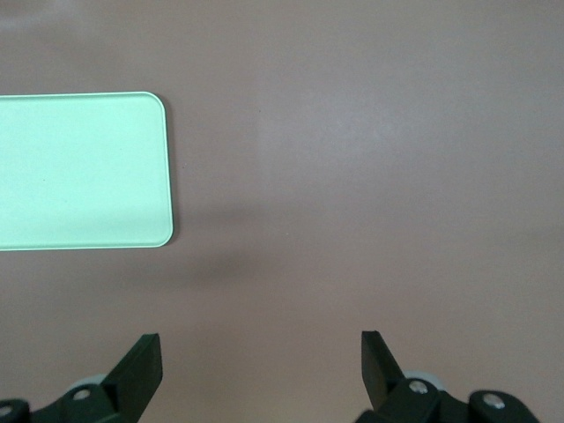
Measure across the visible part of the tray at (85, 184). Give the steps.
Actual span ≈ 26.6 cm
Opposite edges: (82, 94), (86, 247)
Span in the image = √((86 − 82)² + (247 − 94)²) = 153 px
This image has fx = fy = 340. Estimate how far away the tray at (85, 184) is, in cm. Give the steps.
Depth = focal length × actual span / span in the image = 340 × 26.6 / 153 = 59.1 cm
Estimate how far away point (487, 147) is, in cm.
57.9
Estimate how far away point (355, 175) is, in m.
0.590
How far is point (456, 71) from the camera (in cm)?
56.2
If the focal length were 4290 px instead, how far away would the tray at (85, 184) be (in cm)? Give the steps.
Depth = focal length × actual span / span in the image = 4290 × 26.6 / 153 = 745.8 cm
